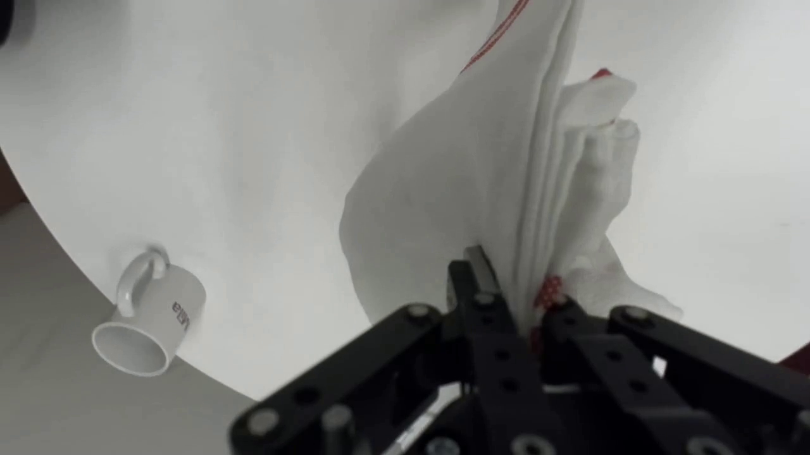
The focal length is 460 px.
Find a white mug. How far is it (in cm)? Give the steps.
Position in the image: (167, 307)
Edges: (117, 369), (177, 266)
Apparent size = √((177 − 117)² + (369 − 266)²) = 119 px
Physical size ≈ 13.0 cm
Distance from the camera = focal length × physical size / apparent size = 460 × 13.0 / 119 = 50.3 cm
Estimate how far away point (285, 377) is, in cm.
65.6
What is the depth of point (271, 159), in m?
0.46
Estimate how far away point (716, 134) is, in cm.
39.7
